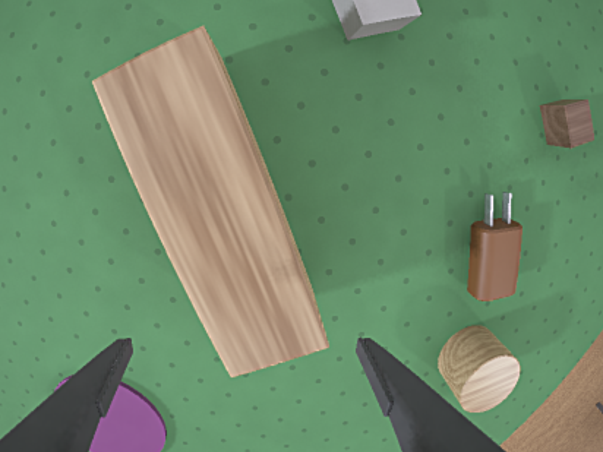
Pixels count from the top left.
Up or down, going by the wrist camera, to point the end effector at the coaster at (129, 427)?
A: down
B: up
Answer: A
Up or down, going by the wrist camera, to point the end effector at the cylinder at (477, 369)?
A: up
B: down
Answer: B
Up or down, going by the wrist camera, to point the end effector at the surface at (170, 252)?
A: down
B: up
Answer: B
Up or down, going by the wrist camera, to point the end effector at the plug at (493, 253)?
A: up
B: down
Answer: A
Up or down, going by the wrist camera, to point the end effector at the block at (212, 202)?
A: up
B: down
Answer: A
